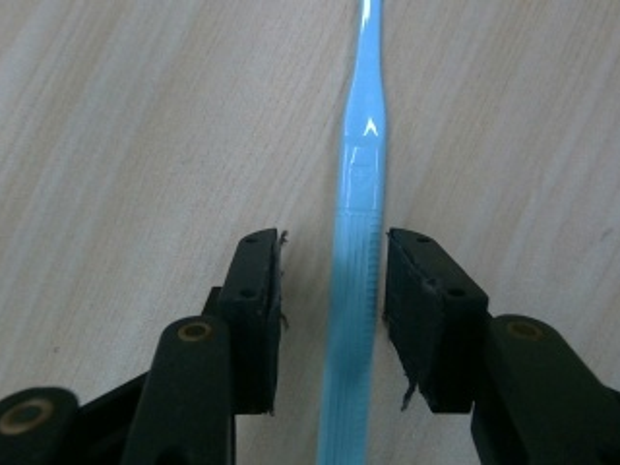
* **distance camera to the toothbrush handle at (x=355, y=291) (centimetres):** 11
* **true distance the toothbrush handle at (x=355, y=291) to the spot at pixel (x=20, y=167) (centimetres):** 10
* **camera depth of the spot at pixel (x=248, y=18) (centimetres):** 12
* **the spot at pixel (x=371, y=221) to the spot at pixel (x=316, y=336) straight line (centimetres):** 3
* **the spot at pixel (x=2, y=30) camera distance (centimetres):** 12
